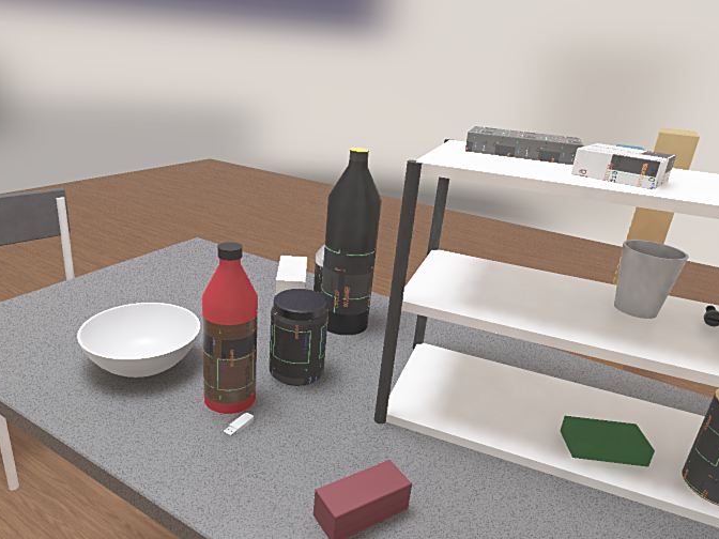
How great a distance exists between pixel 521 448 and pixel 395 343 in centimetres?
20.4

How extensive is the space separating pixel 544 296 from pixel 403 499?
31.1 cm

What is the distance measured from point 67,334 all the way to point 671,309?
876 mm

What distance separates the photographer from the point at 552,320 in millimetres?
620

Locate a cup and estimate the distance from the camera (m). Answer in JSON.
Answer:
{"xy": [646, 277], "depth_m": 0.627}

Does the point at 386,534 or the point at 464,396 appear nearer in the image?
the point at 386,534

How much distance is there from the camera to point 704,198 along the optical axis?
1.690ft

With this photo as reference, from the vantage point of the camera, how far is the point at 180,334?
80.2 centimetres

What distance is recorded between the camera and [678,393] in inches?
33.02

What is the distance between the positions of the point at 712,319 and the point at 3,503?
6.247 feet

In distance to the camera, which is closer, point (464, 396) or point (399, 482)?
point (399, 482)

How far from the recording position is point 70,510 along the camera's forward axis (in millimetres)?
1566

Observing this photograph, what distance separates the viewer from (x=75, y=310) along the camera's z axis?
88.5 cm

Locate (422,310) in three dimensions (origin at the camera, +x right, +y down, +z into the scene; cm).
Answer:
(7.4, 4.9, 62.5)

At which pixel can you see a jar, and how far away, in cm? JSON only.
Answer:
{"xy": [297, 336], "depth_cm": 71.2}

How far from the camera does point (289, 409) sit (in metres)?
0.699

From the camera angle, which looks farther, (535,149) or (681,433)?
(681,433)

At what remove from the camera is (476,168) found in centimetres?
56.1

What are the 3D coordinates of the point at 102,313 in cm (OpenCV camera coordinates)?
(-39.1, 6.8, 77.0)
